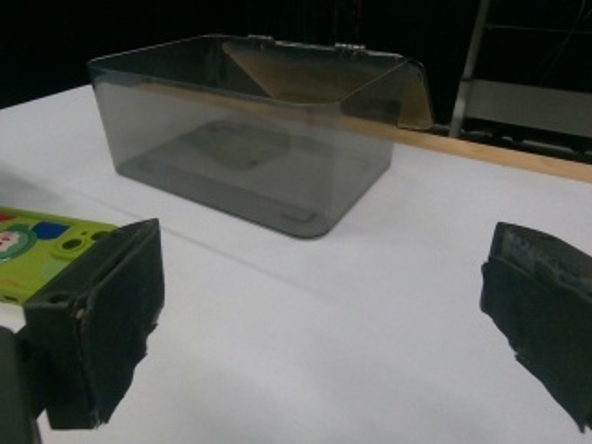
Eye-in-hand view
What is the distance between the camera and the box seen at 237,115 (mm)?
262
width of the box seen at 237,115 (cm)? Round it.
25
